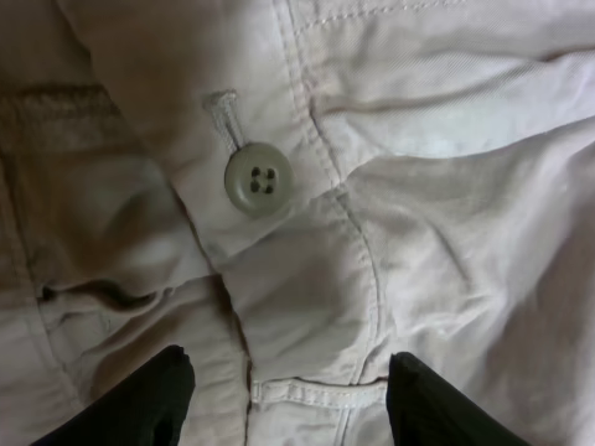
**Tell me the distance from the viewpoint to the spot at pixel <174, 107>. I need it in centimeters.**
8.1

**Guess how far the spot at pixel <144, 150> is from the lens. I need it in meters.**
0.094

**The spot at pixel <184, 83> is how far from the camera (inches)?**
3.1

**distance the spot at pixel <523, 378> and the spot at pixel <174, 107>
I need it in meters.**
0.150

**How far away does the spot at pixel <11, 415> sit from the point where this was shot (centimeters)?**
12.1

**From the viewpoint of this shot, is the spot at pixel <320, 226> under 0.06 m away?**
No

